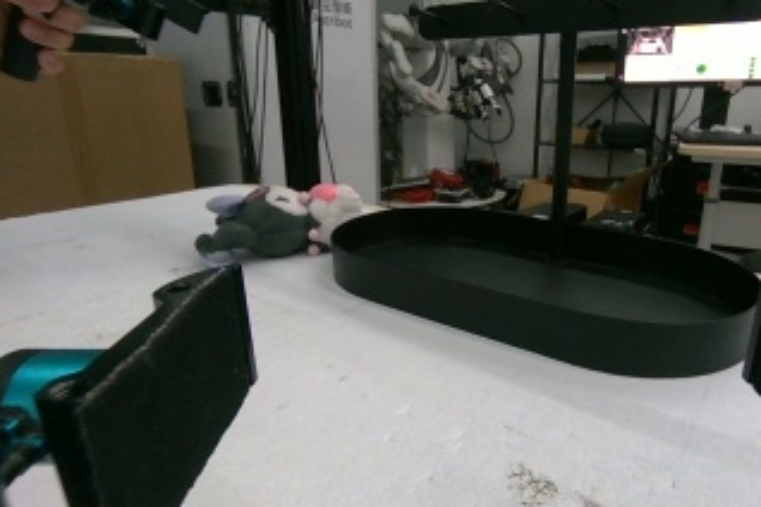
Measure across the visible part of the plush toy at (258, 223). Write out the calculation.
Physical size ≈ 6.8 cm
Opposite edges: (219, 227), (309, 218)
Size in the image = √((309 − 219)² + (227 − 218)²) = 90 px
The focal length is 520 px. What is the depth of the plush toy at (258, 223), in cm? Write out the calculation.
Distance = focal length × physical size / size in the image = 520 × 6.8 / 90 = 39.3 cm
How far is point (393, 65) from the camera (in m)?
2.732
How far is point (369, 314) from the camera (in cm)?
32.5
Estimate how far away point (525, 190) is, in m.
2.792
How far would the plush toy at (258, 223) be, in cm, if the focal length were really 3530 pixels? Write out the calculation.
Distance = focal length × physical size / size in the image = 3530 × 6.8 / 90 = 266.7 cm
